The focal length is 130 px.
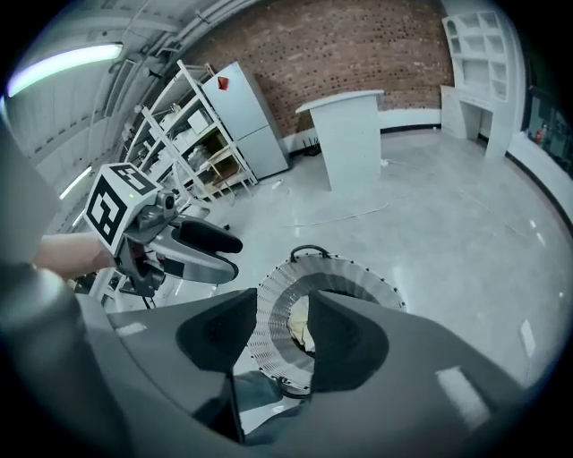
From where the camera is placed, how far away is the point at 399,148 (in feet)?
3.973

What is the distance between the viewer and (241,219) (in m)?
1.475

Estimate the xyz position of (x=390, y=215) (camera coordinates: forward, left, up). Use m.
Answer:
(0.790, -0.733, 0.064)

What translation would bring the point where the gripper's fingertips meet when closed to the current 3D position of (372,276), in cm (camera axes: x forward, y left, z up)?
(20.7, -24.3, -8.9)

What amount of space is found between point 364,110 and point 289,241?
1062mm

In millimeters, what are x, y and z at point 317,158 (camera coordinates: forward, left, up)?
(1736, -453, 913)

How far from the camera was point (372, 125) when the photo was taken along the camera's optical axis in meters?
0.703

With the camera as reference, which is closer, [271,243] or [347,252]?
[347,252]

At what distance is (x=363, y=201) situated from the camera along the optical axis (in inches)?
37.95

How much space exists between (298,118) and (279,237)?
181.6 cm

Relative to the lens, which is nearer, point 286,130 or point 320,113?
point 320,113

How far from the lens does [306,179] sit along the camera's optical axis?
1482mm

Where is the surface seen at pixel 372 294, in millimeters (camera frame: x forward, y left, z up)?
(360, -284, -227)

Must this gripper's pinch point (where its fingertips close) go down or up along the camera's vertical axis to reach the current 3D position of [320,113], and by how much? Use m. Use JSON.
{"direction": "up", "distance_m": 0.780}

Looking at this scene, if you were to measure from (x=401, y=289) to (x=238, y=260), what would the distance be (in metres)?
1.129

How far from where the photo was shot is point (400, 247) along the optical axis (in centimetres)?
63.7

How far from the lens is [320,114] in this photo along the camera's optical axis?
2.367 ft

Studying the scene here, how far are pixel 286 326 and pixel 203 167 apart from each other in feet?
6.761

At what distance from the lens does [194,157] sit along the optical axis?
1673mm

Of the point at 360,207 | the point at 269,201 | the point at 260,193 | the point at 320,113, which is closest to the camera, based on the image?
the point at 320,113

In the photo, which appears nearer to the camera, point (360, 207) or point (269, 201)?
point (360, 207)

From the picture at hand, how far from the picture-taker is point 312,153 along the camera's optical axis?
184.3 centimetres

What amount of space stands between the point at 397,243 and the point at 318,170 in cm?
117.8

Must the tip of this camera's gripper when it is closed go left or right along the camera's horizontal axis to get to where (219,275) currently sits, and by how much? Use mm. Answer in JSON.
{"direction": "left", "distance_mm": 65}

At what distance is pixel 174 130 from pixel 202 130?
2.313 feet

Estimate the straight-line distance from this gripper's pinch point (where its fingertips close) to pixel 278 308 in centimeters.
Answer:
48.4

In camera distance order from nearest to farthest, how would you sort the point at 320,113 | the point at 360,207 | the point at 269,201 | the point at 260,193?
the point at 320,113, the point at 360,207, the point at 269,201, the point at 260,193
